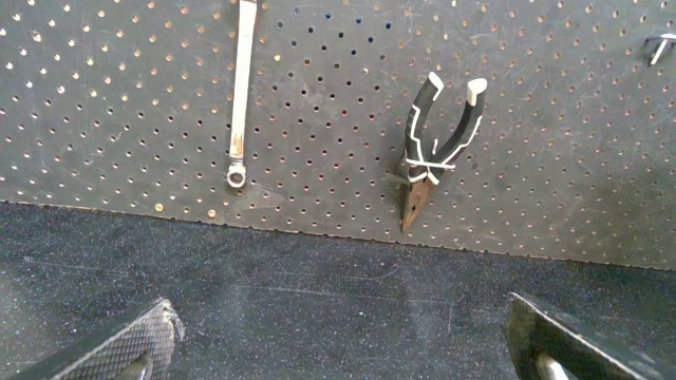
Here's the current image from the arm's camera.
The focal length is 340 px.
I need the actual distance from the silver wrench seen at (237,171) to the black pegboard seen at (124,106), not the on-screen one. That's roughly 12cm.
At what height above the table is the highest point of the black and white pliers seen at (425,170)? Its top is 19cm up.
